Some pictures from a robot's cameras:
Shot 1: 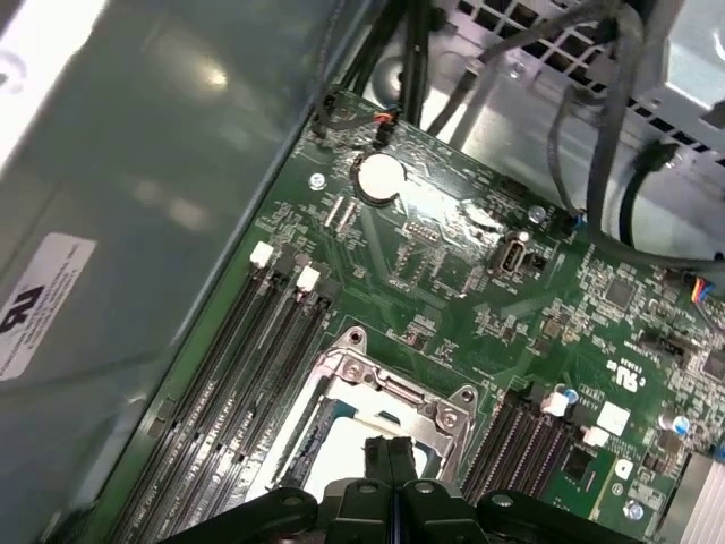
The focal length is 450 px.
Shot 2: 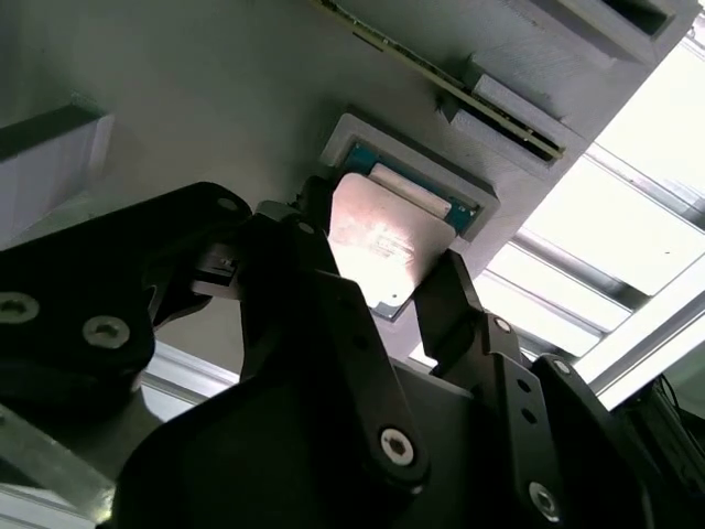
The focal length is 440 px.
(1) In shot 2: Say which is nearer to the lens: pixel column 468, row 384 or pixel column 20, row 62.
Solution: Pixel column 468, row 384.
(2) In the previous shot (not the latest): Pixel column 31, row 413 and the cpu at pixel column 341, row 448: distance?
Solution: 0.113 m.
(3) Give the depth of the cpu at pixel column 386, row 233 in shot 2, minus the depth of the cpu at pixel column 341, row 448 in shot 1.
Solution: -0.039 m.
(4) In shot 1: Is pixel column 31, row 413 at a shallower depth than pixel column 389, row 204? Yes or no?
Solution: Yes.
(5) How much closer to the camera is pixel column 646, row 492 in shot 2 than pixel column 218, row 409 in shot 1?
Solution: 0.107 m.
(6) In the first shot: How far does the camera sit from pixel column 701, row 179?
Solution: 0.229 m.
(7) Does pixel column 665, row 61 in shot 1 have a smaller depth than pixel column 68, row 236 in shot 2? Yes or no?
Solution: No.
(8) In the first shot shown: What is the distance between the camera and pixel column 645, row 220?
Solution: 0.224 m.
